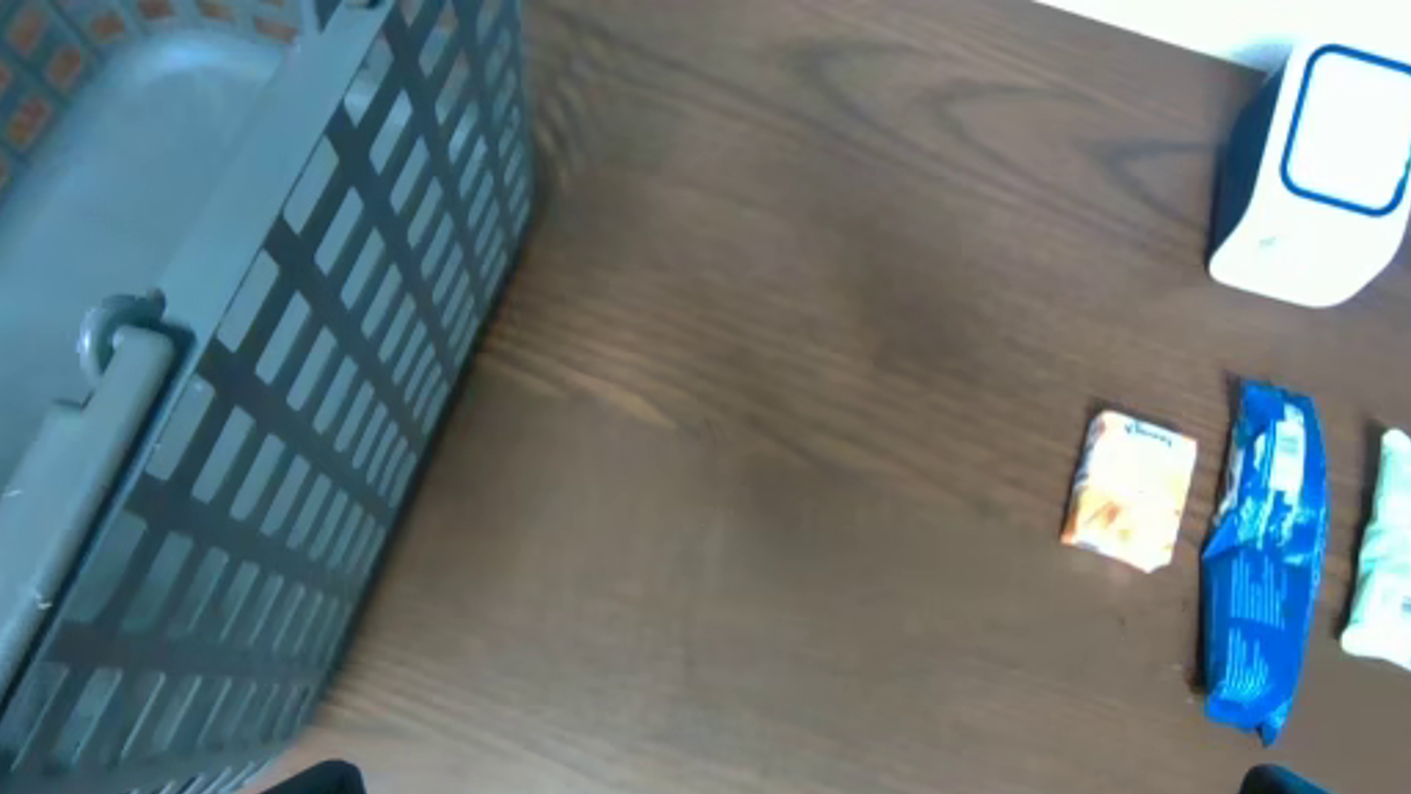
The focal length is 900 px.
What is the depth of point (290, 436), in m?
0.274
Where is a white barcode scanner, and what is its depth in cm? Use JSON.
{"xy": [1321, 164], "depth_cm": 48.3}
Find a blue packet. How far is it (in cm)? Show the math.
Location: (1266, 541)
Edges: (1228, 723), (1297, 394)
Span in pixels = √((1297 − 1228)² + (723 − 394)²) = 336 px
Actual span ≈ 18.4 cm
Distance = focal length × actual span / span in pixels = 900 × 18.4 / 336 = 49.3 cm
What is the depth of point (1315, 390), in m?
0.528
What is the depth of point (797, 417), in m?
0.489
